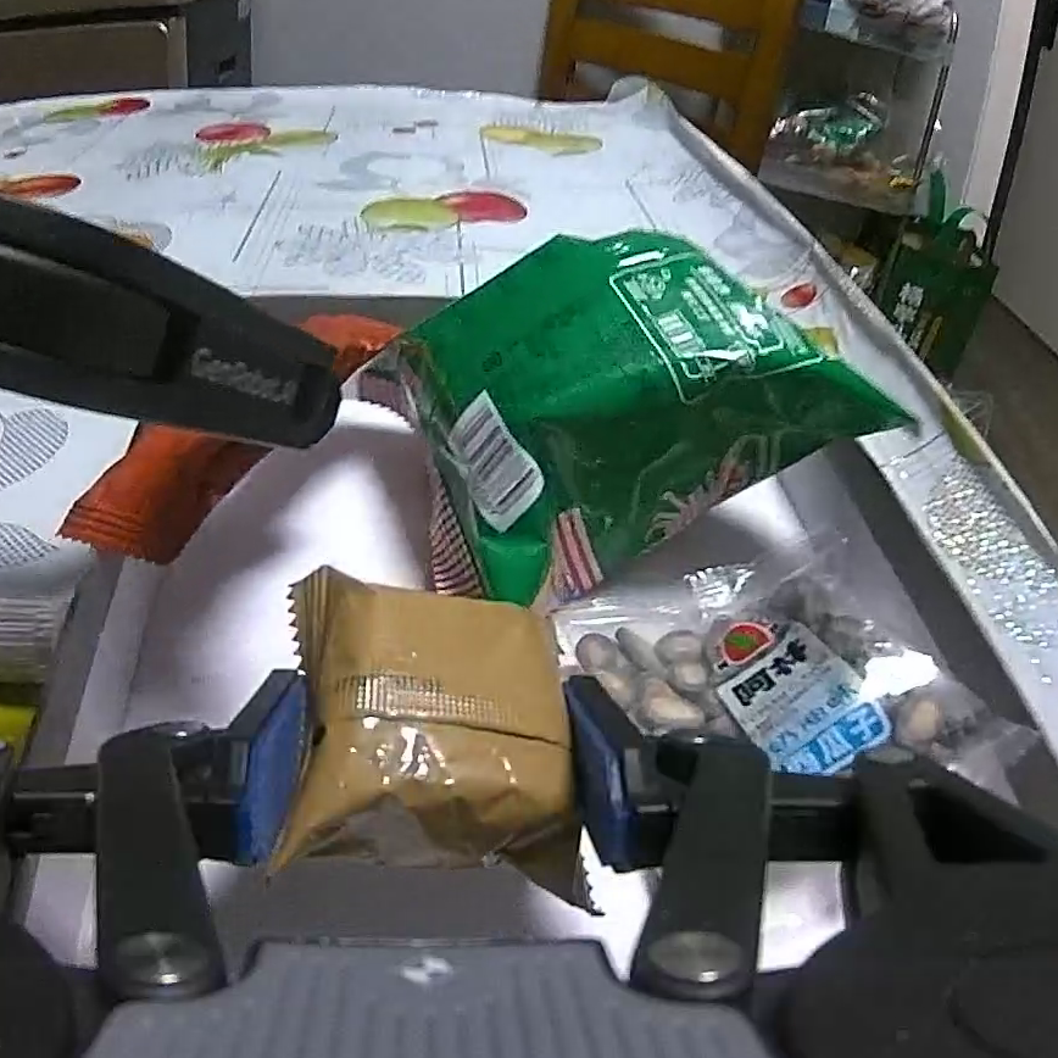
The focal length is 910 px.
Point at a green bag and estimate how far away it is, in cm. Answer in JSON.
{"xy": [605, 390], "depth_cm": 20.0}
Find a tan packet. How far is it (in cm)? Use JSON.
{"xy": [436, 697], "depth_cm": 12.3}
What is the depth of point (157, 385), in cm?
10.3
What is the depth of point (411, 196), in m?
0.499
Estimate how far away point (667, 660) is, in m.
0.206
